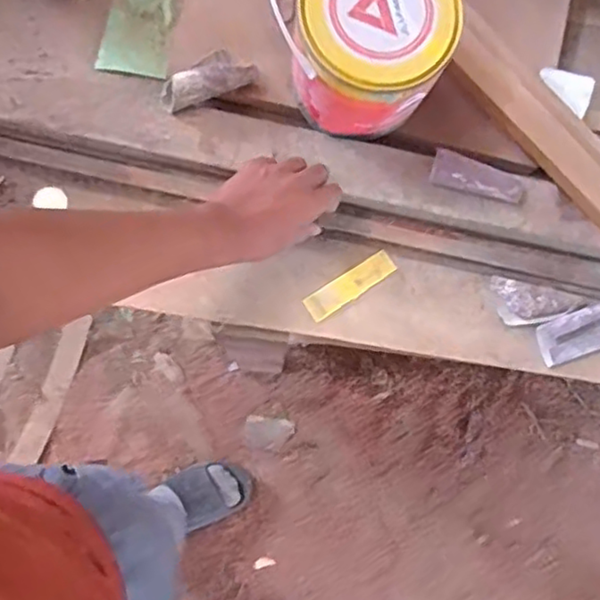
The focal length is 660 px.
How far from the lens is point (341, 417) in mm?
1412

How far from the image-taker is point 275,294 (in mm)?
720

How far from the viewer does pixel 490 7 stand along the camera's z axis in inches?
29.80

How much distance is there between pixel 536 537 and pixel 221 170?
111.7 cm

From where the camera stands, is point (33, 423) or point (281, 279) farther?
point (33, 423)

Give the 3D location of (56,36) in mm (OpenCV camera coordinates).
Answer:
(-285, -311, 793)

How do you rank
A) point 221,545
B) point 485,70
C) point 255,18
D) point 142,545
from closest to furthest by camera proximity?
point 142,545 → point 485,70 → point 255,18 → point 221,545

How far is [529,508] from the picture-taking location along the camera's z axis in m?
1.41

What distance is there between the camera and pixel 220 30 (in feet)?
2.55

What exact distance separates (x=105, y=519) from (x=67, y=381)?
87.8cm

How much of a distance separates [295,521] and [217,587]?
0.19 meters

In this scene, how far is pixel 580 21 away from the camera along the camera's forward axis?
0.80m

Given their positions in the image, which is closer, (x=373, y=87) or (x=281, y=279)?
(x=373, y=87)

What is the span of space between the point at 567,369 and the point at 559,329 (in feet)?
0.16

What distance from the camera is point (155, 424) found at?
4.533 feet

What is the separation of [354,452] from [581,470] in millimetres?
507

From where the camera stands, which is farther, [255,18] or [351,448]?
[351,448]

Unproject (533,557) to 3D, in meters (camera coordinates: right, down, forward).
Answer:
(0.503, 0.555, 1.395)

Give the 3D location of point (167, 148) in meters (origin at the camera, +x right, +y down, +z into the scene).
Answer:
(-0.140, -0.161, 0.712)

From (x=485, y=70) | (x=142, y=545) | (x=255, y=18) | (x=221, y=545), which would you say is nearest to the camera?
(x=142, y=545)

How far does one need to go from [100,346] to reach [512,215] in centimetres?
97.2

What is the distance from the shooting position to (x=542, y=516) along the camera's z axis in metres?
1.41

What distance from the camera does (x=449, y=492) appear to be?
1.41 meters
